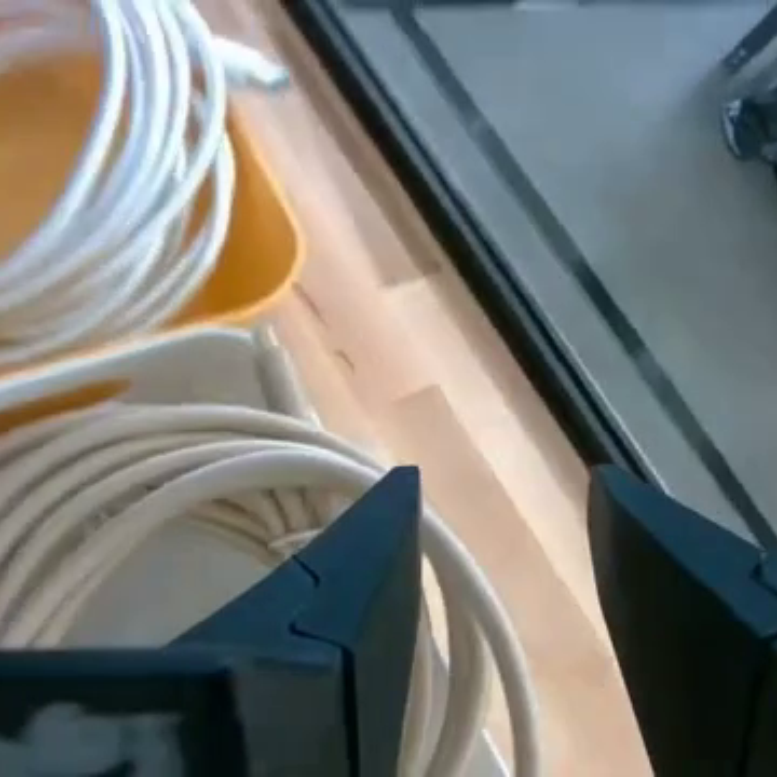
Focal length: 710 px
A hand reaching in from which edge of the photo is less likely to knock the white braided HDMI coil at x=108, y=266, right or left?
Right.

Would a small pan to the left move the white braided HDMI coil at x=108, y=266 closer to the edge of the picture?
No.

